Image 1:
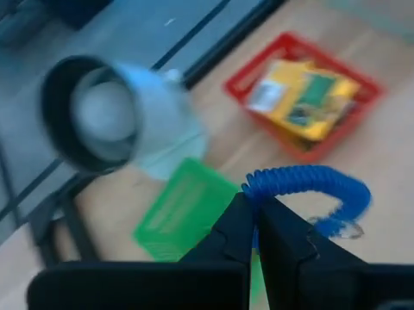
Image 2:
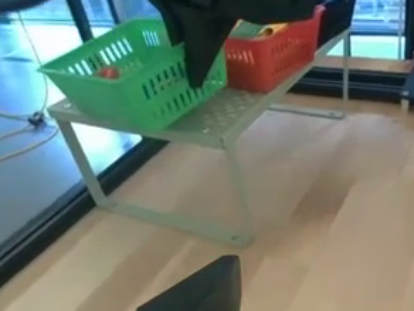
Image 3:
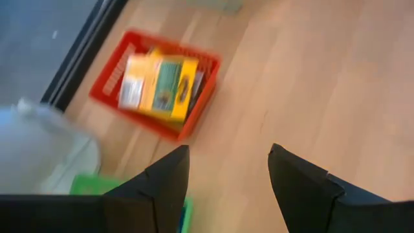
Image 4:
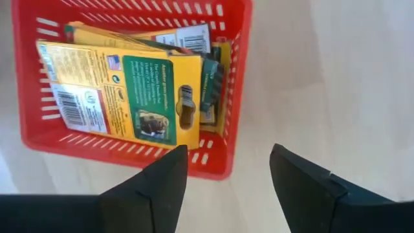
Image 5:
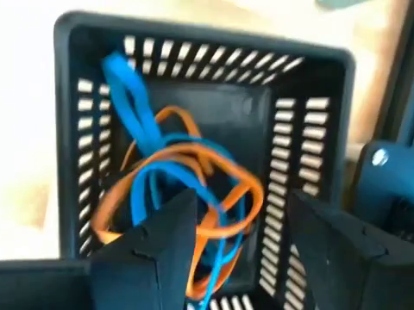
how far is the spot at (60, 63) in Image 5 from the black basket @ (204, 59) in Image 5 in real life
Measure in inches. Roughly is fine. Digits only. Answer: 2
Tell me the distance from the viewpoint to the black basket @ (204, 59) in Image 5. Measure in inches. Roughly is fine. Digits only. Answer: 5
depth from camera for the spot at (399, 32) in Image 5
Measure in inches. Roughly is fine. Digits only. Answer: 7
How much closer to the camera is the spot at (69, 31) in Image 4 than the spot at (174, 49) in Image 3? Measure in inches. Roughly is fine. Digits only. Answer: 5
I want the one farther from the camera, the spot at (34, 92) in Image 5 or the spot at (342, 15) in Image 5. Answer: spot at (342, 15) in Image 5
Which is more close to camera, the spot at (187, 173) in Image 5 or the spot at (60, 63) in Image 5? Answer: spot at (60, 63) in Image 5
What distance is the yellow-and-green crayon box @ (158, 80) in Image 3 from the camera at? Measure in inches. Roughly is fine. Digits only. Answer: 10
